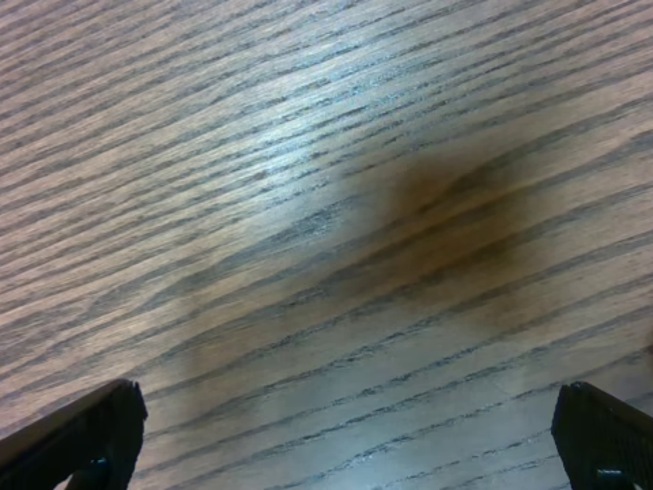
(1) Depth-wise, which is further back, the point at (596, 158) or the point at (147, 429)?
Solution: That would be the point at (147, 429).
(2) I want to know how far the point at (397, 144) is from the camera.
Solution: The depth is 4.4 inches.
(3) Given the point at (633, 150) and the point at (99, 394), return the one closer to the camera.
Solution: Looks like the point at (99, 394).
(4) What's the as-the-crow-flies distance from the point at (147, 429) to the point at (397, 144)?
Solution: Somewhere around 4.4 inches.
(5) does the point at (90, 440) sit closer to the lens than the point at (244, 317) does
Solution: Yes
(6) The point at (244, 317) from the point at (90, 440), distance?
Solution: 2.0 inches
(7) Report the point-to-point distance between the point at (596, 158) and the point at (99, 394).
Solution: They're about 4.8 inches apart.
